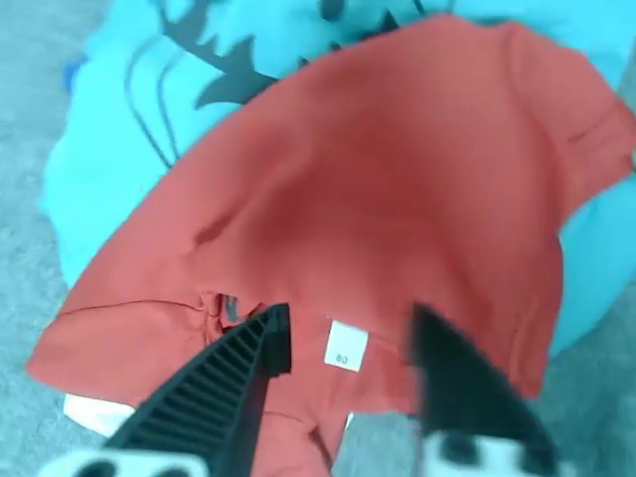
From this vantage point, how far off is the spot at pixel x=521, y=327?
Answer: 18.4 centimetres
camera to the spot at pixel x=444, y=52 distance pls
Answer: 17.7 centimetres
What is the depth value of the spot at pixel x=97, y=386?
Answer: 19.9 centimetres
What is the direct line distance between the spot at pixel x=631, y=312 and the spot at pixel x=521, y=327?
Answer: 6.8 centimetres
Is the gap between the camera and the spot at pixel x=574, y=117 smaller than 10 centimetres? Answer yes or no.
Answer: No
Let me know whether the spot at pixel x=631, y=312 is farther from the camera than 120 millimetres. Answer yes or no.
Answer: Yes
